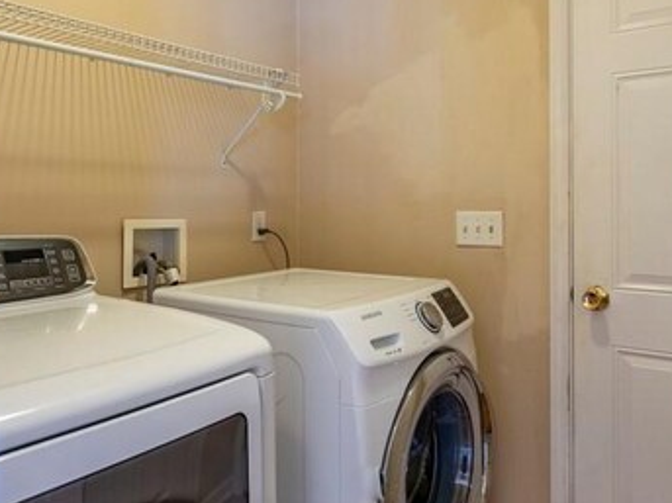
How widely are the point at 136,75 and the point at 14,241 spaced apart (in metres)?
0.73

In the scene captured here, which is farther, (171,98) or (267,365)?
(171,98)

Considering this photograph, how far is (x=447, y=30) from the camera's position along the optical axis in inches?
78.5

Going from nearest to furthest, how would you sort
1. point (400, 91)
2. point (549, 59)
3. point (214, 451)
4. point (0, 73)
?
point (214, 451)
point (0, 73)
point (549, 59)
point (400, 91)

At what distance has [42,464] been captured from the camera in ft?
2.20

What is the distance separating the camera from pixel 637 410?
5.65 feet

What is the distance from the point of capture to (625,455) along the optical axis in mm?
1748

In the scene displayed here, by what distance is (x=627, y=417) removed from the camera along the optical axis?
174 cm

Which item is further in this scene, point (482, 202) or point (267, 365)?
point (482, 202)

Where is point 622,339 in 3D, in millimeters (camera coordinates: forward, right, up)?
(1731, 843, -258)

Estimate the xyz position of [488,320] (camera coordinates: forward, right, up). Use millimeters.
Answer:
(1962, 514, -229)

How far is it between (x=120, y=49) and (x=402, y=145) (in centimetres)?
102

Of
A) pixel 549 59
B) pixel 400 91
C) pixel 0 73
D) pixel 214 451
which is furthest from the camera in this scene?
pixel 400 91

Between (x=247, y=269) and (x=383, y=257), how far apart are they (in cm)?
52

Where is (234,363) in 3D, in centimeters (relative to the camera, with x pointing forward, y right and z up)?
(93, -17, -18)

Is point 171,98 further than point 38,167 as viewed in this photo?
Yes

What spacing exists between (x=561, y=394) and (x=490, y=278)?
417 mm

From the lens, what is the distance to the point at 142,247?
5.83 ft

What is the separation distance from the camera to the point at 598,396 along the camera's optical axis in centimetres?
178

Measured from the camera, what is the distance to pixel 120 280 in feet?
5.64

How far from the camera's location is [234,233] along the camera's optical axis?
211 cm

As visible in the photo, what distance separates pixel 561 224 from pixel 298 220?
105 centimetres

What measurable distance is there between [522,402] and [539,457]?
0.18 meters
